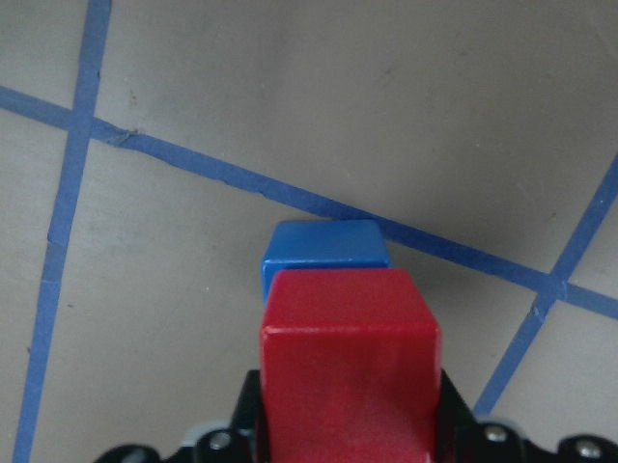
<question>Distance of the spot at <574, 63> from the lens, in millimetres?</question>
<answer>Roughly 187 mm from the viewpoint.</answer>
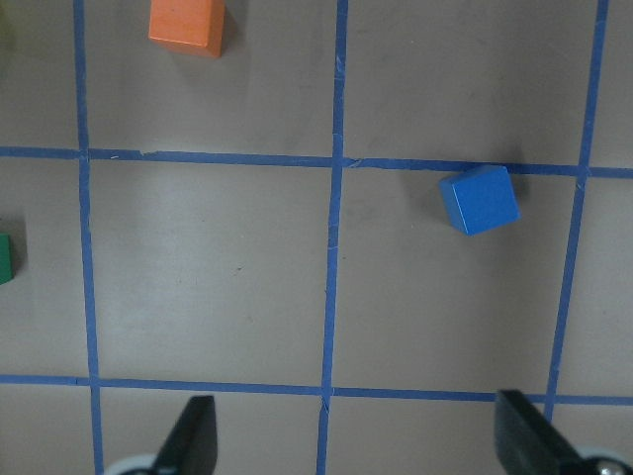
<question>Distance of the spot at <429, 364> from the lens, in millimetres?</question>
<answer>Roughly 477 mm from the viewpoint.</answer>
